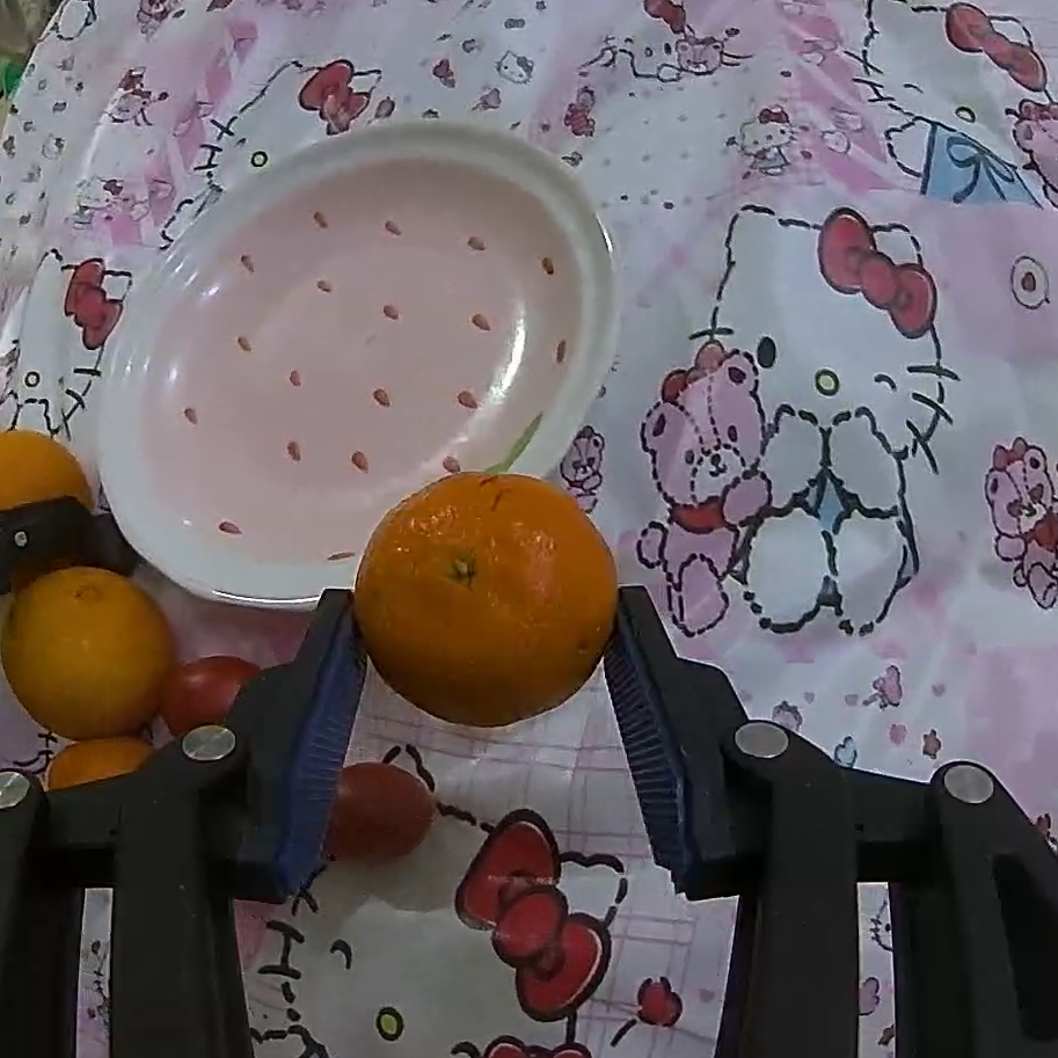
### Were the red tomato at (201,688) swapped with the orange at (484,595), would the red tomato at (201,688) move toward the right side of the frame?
yes

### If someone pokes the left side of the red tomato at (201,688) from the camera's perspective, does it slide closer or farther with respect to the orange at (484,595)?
closer

